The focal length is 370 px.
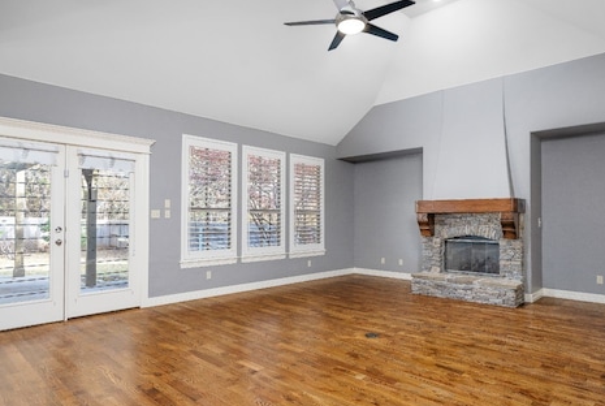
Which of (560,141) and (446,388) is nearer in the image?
(446,388)

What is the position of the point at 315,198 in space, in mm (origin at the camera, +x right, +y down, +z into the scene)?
(288, -88, 7714)

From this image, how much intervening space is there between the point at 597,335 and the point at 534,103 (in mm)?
3314

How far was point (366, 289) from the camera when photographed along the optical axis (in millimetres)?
6501

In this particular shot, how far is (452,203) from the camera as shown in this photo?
5.91m

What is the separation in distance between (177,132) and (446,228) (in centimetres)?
464

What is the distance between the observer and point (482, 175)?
18.8 ft

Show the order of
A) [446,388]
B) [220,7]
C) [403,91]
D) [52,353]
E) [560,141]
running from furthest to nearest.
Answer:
[403,91] → [560,141] → [220,7] → [52,353] → [446,388]

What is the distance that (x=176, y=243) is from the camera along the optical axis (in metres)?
5.68

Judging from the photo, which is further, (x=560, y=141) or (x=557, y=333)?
(x=560, y=141)

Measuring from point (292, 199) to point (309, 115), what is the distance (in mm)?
1619

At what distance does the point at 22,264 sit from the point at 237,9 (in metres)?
3.89

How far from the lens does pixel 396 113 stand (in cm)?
708

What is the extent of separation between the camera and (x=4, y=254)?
4334 millimetres

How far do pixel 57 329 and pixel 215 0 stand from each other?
4147 mm

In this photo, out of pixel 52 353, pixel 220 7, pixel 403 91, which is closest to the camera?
pixel 52 353

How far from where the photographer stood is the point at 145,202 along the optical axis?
17.7 ft

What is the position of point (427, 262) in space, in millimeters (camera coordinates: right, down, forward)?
(2219, 1049, 6429)

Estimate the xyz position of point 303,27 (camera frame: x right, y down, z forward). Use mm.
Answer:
(33, -2403, 5208)

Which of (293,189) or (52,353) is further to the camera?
(293,189)

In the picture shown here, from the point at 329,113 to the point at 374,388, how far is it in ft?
17.8

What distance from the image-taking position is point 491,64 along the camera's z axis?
18.5 feet

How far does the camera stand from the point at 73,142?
4.82m
